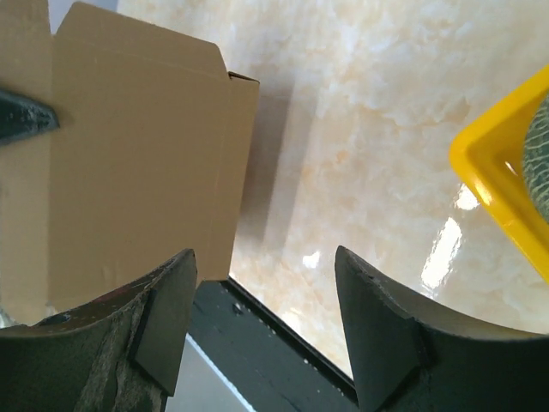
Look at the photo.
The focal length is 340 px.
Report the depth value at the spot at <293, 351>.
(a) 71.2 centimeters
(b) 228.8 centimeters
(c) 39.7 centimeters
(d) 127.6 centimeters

c

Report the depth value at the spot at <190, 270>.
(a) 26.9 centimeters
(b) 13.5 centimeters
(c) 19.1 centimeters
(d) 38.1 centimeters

b

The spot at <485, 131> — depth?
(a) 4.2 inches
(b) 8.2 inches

b

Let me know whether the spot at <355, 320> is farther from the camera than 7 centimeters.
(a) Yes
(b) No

a

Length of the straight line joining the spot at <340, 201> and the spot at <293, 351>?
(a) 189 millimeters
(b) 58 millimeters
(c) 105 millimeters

a

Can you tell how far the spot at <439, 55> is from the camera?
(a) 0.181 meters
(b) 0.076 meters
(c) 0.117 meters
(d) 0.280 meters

d

